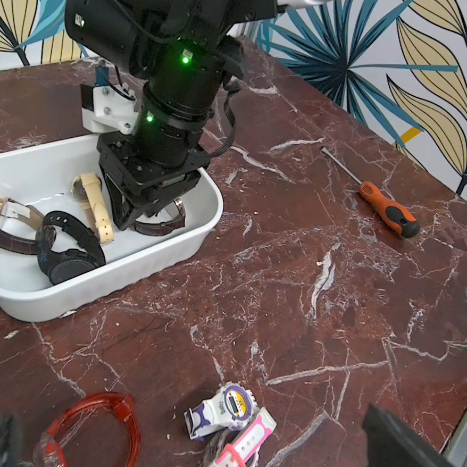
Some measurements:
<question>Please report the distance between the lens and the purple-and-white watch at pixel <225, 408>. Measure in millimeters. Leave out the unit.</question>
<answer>281</answer>
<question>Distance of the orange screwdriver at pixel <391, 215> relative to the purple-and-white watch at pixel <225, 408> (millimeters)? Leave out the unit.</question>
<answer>374</answer>
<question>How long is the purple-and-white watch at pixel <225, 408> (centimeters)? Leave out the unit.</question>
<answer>6.0</answer>
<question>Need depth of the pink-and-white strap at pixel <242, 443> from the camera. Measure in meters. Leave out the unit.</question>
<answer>0.269</answer>
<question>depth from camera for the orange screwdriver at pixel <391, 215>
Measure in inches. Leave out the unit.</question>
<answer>20.0</answer>
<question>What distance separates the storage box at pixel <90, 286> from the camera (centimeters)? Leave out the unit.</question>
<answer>31.6</answer>
